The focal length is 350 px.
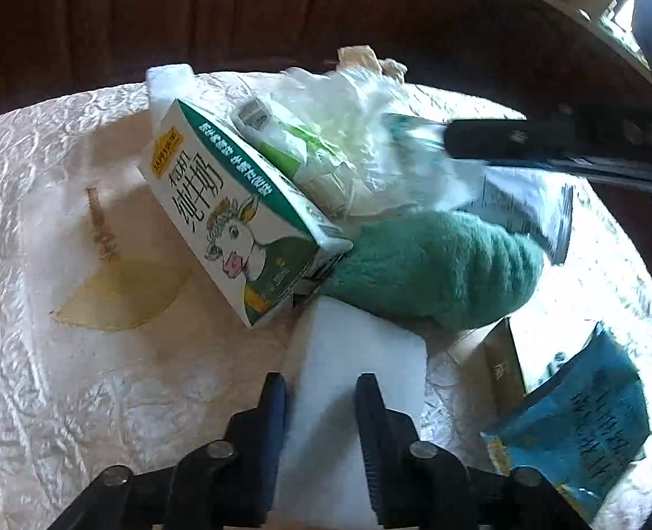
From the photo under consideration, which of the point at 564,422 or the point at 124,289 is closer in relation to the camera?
the point at 564,422

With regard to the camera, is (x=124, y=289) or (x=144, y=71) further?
(x=144, y=71)

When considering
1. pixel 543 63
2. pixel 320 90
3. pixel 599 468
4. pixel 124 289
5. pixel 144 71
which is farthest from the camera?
pixel 543 63

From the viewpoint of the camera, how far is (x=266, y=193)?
13.3 centimetres

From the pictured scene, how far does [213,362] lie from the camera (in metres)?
0.142

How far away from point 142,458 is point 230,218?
105mm

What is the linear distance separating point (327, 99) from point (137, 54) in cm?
112.7

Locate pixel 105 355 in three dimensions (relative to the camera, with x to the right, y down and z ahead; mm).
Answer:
(-98, 38, 130)

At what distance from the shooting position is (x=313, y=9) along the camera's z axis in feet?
3.337

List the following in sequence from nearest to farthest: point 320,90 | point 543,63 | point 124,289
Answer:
1. point 124,289
2. point 320,90
3. point 543,63

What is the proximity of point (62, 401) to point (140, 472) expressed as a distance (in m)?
0.048

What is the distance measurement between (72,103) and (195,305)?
237mm

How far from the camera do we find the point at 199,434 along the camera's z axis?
12.3cm

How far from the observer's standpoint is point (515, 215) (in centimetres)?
18.7

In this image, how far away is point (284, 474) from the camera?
96 millimetres

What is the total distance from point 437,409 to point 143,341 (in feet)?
0.468

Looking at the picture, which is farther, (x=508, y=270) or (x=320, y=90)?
(x=320, y=90)

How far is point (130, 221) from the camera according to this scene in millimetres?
172

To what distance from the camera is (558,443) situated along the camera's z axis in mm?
110

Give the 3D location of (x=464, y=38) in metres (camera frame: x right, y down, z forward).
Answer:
(0.642, -1.081, 1.299)

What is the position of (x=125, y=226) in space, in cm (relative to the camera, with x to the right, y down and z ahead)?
(-11.0, -2.4, 17.0)

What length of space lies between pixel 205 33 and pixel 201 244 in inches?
46.40

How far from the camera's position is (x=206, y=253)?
0.143 meters
